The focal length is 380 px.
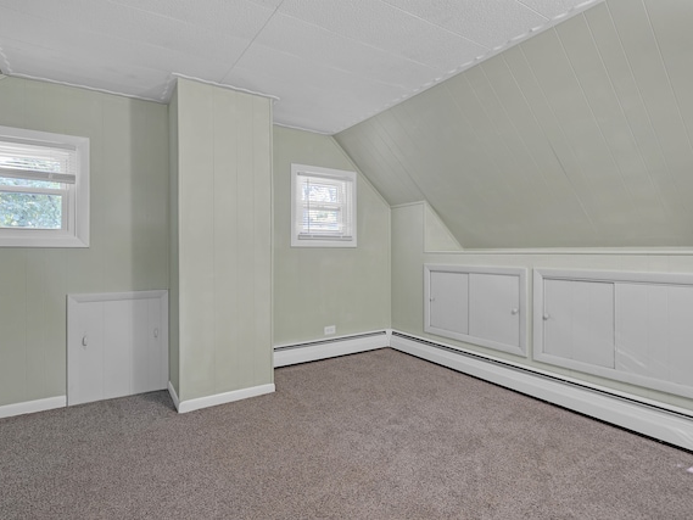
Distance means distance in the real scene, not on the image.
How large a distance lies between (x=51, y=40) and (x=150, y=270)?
1.64 meters

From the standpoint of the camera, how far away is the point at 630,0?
1.80 meters

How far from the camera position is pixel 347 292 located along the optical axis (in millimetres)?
4289

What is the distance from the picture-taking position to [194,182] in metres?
2.75

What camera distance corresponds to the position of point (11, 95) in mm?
2631

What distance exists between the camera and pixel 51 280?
9.02 ft

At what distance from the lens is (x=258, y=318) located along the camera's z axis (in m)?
3.04

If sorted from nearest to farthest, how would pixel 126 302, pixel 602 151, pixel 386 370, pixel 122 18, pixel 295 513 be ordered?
1. pixel 295 513
2. pixel 122 18
3. pixel 602 151
4. pixel 126 302
5. pixel 386 370

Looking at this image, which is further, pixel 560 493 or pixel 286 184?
pixel 286 184

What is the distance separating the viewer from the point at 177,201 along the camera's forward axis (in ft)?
8.98

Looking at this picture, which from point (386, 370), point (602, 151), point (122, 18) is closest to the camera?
point (122, 18)

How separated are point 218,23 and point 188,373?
7.40 ft

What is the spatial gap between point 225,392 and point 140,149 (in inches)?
80.5

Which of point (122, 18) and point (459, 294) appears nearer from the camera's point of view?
point (122, 18)

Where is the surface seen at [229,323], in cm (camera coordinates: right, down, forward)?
(-89, 48, 291)

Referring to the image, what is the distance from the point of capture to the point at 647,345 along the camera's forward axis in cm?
250

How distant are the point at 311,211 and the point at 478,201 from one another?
1.67 m

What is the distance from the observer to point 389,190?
4.33m

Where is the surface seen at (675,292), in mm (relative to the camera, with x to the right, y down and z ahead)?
(2021, 202, 2373)

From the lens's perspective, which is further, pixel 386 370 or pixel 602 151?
pixel 386 370

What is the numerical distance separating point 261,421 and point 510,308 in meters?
2.24

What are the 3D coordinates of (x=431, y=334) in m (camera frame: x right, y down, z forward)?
(0.91, 0.79, 4.09)

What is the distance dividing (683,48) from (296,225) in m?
3.05
